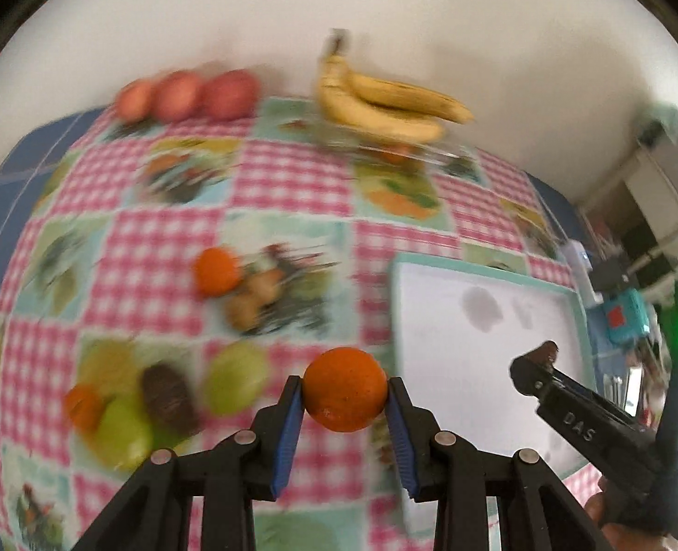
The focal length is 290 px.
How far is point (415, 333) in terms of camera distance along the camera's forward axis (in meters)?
0.234

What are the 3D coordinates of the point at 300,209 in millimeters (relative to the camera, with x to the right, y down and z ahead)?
(-36, -63, 266)

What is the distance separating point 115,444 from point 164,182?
24.7cm

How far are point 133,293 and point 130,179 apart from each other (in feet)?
0.472

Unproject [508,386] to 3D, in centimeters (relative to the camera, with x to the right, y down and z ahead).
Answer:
(17.0, 10.6, 23.2)

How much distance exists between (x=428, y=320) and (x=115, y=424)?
260 millimetres

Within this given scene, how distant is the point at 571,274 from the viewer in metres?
0.347

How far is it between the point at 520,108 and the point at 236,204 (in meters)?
0.495

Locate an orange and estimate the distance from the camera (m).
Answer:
(345, 388), 0.099 m

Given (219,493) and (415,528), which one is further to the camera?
(415,528)

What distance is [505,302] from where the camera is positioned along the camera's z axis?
0.921 ft

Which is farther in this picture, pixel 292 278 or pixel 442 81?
pixel 442 81

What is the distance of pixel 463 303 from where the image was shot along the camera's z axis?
26.3 centimetres

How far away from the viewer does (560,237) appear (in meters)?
0.403

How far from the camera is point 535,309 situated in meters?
0.291

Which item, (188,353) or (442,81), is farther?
(442,81)

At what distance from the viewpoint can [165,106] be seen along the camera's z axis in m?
0.273

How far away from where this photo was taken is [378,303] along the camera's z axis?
0.802 feet
